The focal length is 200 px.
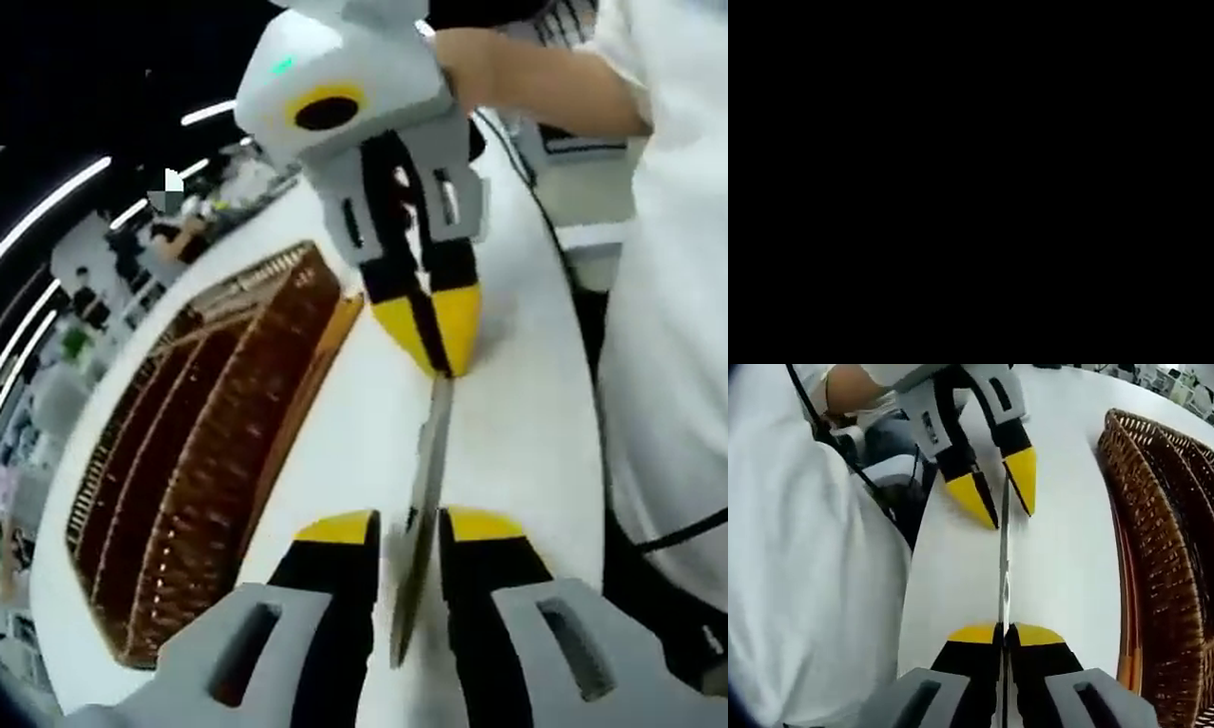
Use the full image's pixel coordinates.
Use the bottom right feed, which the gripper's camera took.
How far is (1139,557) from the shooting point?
12.1cm

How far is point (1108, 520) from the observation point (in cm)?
15.3

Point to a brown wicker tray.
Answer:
(1189, 554)

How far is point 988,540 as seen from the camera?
15.7 centimetres

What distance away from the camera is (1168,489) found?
0.465ft

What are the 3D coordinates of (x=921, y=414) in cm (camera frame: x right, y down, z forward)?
(-4.0, -9.7, 12.5)

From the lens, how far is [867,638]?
129mm

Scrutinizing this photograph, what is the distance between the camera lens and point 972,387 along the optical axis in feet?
0.365

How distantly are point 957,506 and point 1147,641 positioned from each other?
0.632 feet

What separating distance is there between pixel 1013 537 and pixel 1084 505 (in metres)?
0.078

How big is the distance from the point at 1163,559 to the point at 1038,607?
98 millimetres

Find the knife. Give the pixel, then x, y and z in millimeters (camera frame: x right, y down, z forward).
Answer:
(1004, 563), at (24, 13, 146)

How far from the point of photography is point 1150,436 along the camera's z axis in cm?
15.2

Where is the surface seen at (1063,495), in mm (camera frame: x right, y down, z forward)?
(85, -48, 171)

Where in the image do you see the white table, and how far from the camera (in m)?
(1067, 544), 0.148 m

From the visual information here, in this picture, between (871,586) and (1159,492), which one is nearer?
(1159,492)

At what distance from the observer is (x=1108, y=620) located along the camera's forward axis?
4.55 inches

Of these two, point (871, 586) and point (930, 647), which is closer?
point (930, 647)

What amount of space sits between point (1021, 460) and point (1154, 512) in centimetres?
10.9

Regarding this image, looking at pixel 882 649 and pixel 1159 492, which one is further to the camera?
pixel 882 649
